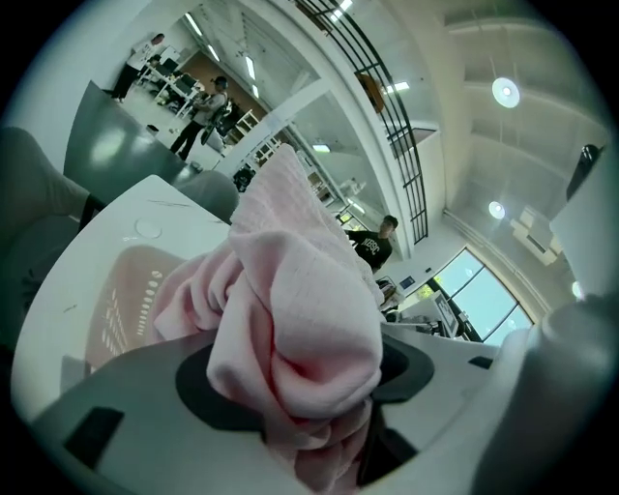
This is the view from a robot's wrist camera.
How far is pixel (x=407, y=141) from where the picture was taken?
Options: 11.7 feet | 7.8 feet

7.8 feet

What distance separates pixel (x=217, y=141) from the camera?
Options: 11.5 feet | 24.1 feet | 2.6 feet | 5.5 feet

11.5 feet

Relative to pixel (x=182, y=235), how far back does pixel (x=427, y=283) sit?
Options: 11.9 feet | 21.4 feet

11.9 feet

Which is the far one, pixel (x=256, y=149) or pixel (x=219, y=178)?
Options: pixel (x=219, y=178) | pixel (x=256, y=149)

pixel (x=256, y=149)

Tell me the distance from the viewpoint to pixel (x=401, y=173).
Options: 9.2 feet | 5.3 feet

9.2 feet

